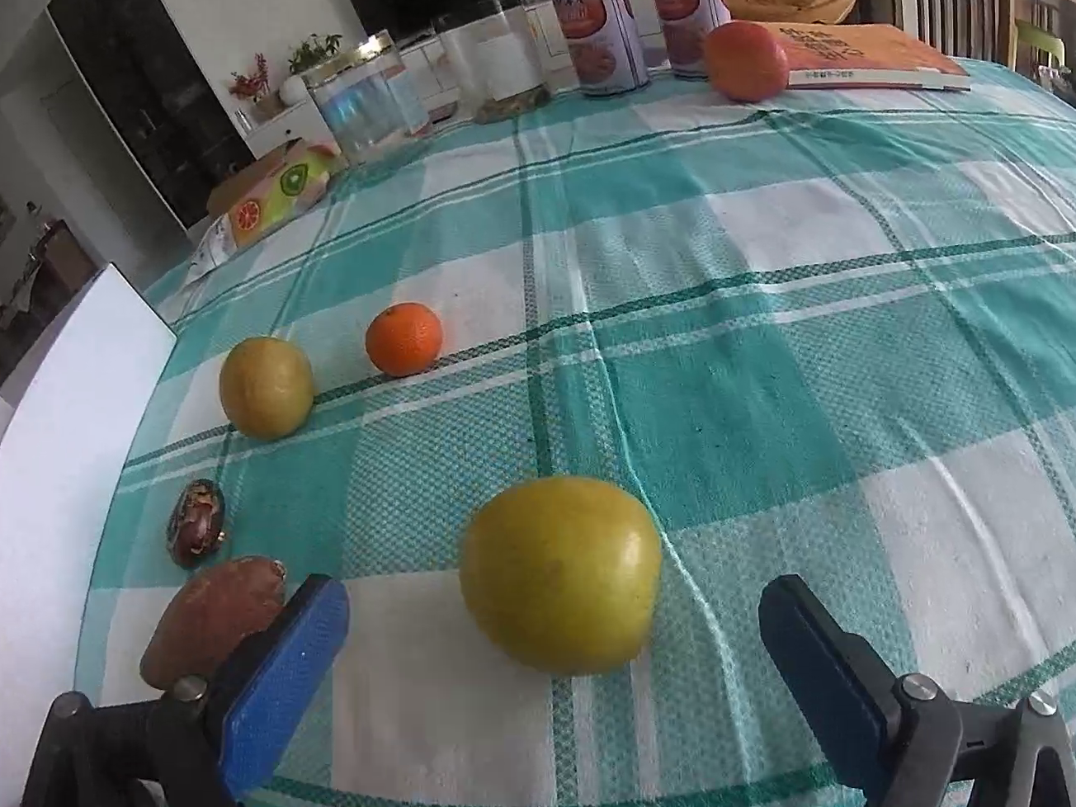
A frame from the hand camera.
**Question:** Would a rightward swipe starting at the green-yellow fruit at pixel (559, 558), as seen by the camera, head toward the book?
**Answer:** Yes.

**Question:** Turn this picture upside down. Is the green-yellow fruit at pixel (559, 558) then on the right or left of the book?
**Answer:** Right.

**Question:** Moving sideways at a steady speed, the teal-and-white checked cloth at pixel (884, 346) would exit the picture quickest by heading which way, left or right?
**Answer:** Right.

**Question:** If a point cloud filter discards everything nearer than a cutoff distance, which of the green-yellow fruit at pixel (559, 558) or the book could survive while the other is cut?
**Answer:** The book.

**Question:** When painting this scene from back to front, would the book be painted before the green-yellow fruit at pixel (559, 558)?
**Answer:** Yes.

